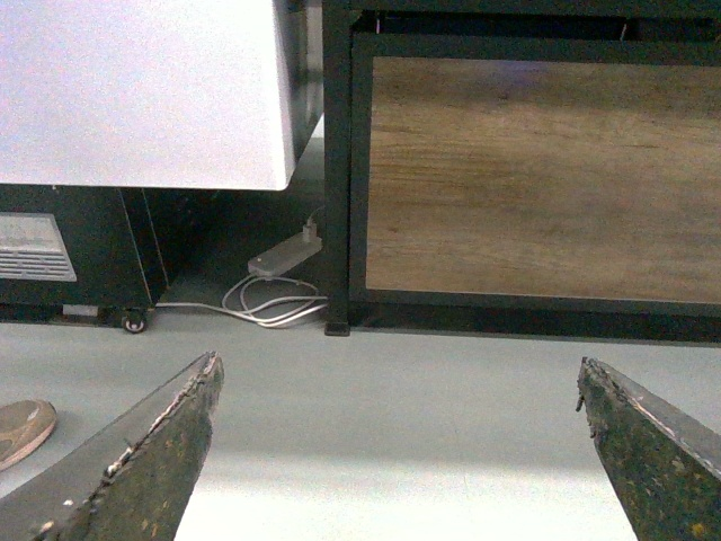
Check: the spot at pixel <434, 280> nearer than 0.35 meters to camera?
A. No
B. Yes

A

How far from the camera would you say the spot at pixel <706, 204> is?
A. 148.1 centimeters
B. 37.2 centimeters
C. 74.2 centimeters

C

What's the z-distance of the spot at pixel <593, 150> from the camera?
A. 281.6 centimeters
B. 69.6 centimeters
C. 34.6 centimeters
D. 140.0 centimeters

B

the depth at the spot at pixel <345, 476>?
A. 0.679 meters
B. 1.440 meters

A

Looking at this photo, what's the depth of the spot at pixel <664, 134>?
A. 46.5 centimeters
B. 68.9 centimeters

B

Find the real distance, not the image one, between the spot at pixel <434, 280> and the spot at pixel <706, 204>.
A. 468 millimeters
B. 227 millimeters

A

